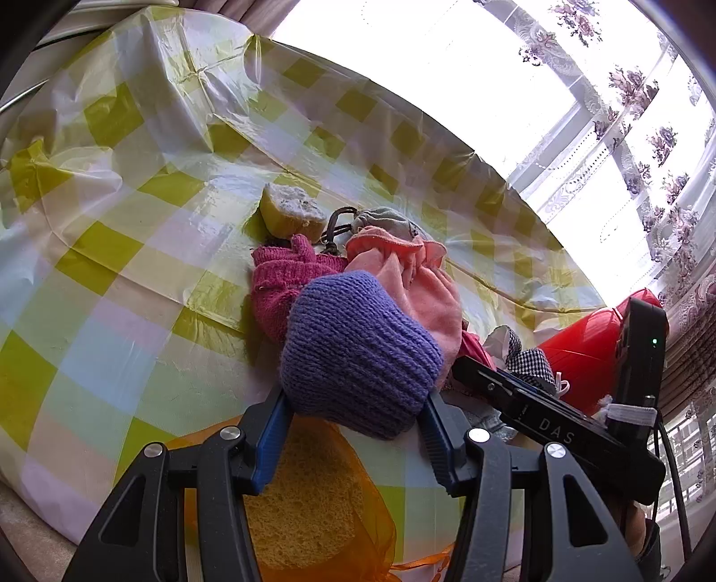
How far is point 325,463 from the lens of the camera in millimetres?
127

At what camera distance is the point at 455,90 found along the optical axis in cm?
42.7

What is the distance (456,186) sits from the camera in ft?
1.54

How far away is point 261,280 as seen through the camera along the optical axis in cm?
16.8

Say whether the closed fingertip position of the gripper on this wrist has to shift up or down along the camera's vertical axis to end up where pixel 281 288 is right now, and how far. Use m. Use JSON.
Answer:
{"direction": "up", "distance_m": 0.047}

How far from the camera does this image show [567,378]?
0.829 feet

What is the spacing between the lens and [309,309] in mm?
106

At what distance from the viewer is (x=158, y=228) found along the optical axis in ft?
0.56

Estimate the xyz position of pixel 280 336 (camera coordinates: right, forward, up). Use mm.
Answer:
(-43, 160, -16)

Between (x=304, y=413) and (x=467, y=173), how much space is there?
0.53 metres

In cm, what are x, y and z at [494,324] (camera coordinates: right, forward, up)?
(21.0, 37.4, -2.3)

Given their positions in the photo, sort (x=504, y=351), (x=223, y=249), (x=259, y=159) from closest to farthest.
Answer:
(x=223, y=249) → (x=504, y=351) → (x=259, y=159)

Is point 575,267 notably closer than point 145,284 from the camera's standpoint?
No

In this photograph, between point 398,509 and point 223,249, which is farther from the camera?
point 223,249

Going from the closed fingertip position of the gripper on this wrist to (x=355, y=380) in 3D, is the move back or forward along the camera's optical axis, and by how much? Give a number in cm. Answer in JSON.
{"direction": "back", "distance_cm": 3.5}

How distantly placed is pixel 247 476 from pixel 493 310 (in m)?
0.43

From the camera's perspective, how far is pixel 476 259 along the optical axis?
0.46 meters

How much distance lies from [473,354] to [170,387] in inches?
7.77

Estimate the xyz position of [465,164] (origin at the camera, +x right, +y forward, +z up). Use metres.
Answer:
(0.216, 0.451, 0.278)

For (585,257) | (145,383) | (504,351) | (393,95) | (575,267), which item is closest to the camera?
(145,383)

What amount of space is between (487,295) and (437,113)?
0.41 m

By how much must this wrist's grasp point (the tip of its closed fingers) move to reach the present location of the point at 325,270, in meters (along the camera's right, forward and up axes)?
(-0.018, 0.050, 0.060)

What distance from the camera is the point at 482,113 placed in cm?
45.4

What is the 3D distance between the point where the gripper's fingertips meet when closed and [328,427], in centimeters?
3.8

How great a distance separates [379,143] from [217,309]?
0.39 metres

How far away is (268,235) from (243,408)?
0.496 ft

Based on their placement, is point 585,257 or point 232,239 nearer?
point 232,239
